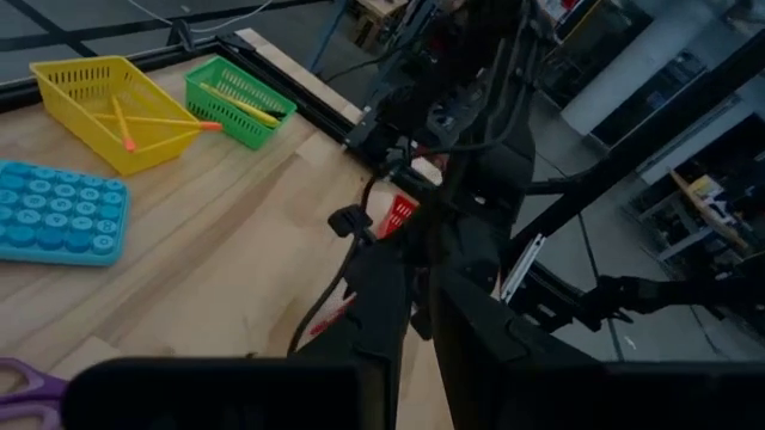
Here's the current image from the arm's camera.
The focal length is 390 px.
Aim at the purple scissors image vertical direction:
Down
the purple scissors distance along gripper axis:
0.127 meters
the purple scissors left/right of gripper:
Left
